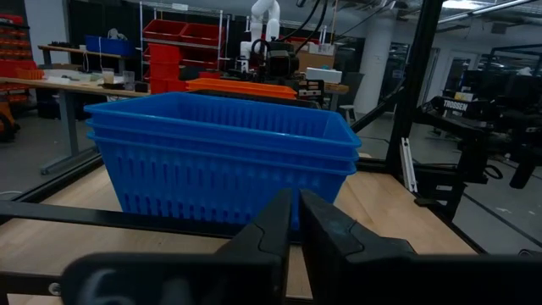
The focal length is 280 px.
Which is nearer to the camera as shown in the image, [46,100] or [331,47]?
[331,47]

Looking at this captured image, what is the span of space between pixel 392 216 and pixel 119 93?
2313 mm

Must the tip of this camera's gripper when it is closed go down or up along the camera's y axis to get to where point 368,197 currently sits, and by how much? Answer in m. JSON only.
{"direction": "down", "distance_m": 0.077}

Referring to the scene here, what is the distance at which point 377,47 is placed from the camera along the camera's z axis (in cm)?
512.6

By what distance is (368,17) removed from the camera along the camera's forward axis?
5.010 meters

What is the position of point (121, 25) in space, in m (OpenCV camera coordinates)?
(-2.450, -2.092, 4.390)

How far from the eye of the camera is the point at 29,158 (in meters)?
2.672

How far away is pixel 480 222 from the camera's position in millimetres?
2554

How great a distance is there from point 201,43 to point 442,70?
14.749ft

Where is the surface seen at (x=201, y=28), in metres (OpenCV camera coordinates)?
(-1.122, -1.979, 4.256)

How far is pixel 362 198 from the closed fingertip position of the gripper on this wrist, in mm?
535

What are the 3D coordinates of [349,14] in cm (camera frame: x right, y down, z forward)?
(143.1, -263.2, 510.6)

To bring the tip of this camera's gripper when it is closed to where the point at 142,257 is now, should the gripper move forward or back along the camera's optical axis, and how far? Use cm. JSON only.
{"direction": "back", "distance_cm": 7.3}

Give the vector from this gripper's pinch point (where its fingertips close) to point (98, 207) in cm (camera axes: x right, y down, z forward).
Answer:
(-29.8, 6.7, 33.9)

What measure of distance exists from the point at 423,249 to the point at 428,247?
0.052ft

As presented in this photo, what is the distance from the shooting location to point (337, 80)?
238.4 cm

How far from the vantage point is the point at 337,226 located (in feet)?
0.240

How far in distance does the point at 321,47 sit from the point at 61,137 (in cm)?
325.8

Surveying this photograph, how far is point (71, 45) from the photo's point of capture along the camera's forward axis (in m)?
4.229

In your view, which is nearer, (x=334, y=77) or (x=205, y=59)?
(x=334, y=77)

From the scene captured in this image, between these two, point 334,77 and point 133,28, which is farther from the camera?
point 133,28

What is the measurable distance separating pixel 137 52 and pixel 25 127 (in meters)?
1.816

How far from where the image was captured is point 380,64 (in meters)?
5.185

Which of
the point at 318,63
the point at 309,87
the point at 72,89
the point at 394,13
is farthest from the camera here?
the point at 394,13

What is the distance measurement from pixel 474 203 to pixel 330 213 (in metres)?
3.642

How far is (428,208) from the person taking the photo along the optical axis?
0.598 metres

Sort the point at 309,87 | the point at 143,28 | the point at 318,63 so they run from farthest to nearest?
the point at 143,28
the point at 318,63
the point at 309,87
